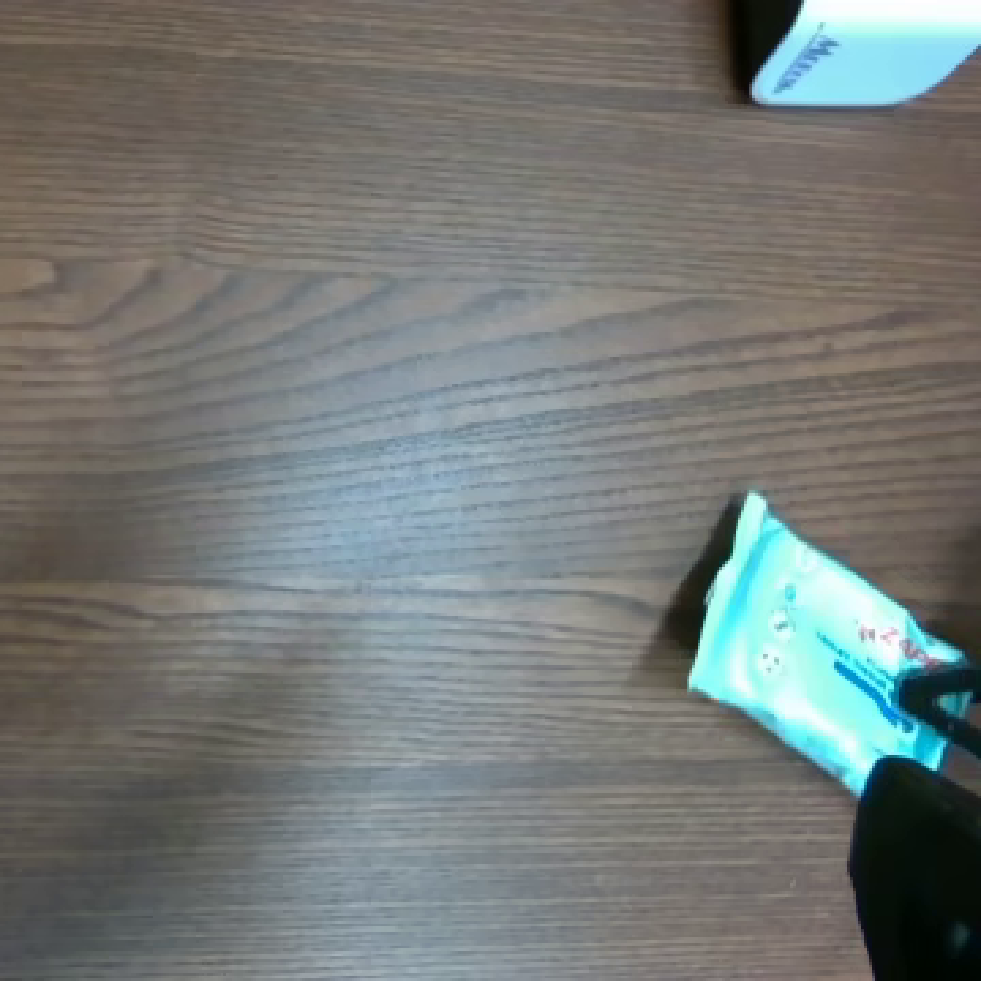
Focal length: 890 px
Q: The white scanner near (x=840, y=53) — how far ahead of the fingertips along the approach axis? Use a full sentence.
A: Looking down the gripper's axis, the fingertips are behind the white scanner near (x=840, y=53) by 13 inches.
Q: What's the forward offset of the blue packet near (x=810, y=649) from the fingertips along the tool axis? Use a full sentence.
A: The axial distance from the jaws to the blue packet near (x=810, y=649) is 8 inches.
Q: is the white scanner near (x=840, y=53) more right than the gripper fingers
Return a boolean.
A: true
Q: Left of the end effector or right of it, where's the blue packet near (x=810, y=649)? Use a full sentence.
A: Horizontally, the blue packet near (x=810, y=649) is offset from the gripper to the right.
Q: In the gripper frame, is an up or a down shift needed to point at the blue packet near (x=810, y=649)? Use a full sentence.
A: In the tool frame, the vertical direction toward the blue packet near (x=810, y=649) is down.
